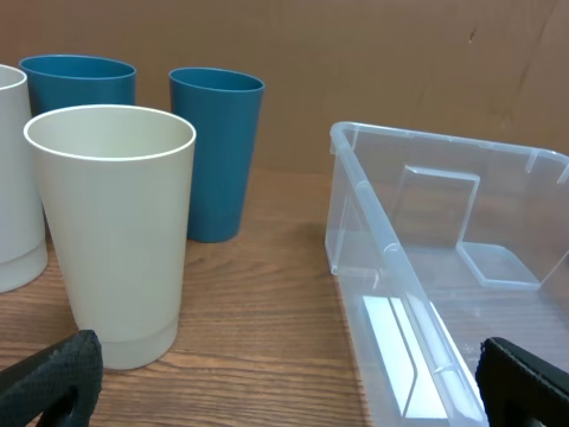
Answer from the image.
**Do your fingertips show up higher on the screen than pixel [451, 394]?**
yes

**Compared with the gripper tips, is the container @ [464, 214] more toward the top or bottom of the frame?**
top

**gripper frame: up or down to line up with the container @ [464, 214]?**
down

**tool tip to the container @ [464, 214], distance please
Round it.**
0.42 m

